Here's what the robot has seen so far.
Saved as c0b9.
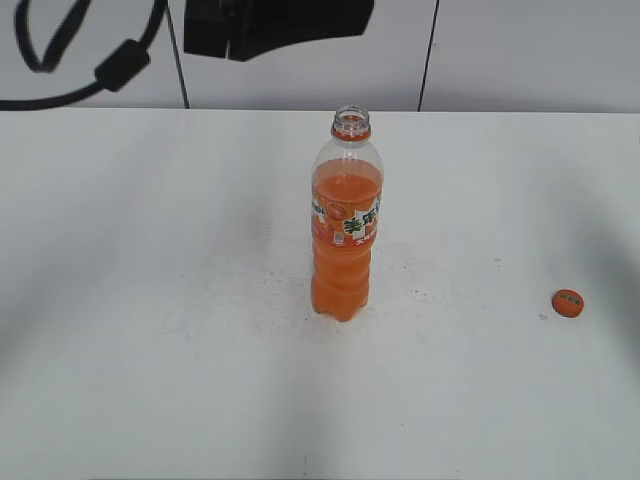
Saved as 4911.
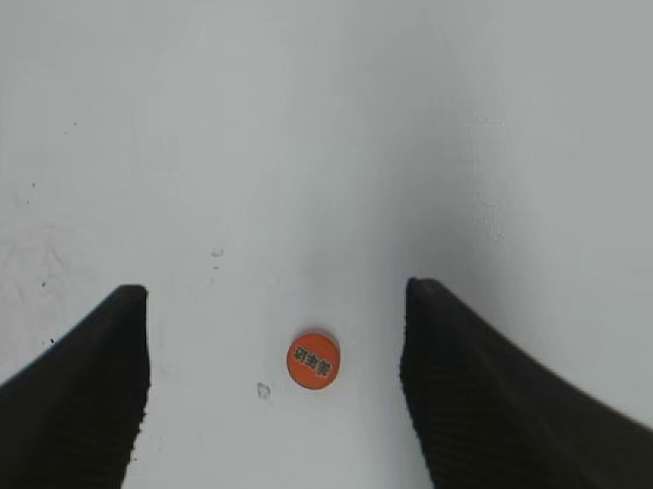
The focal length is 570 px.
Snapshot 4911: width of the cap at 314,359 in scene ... 3 cm
